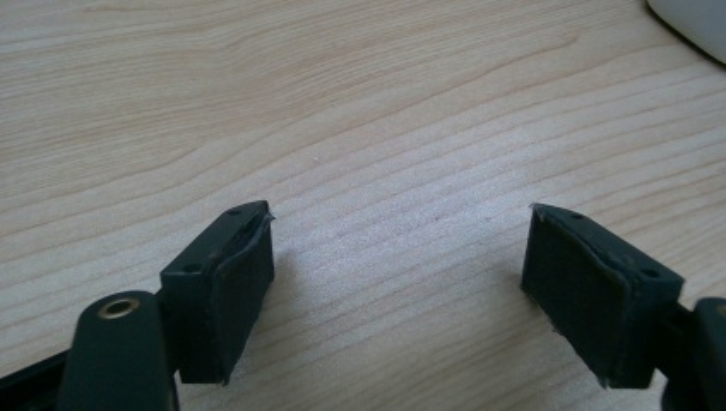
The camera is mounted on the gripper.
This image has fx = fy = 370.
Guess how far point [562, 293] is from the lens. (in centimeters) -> approx. 7.7 cm
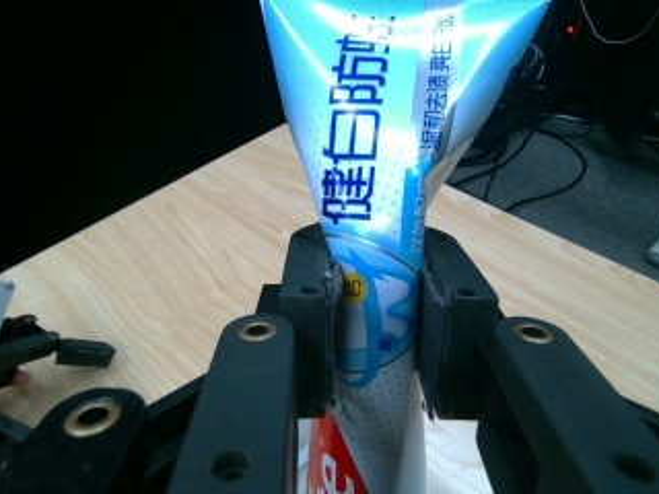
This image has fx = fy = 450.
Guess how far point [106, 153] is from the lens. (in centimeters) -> approx. 75.3 cm
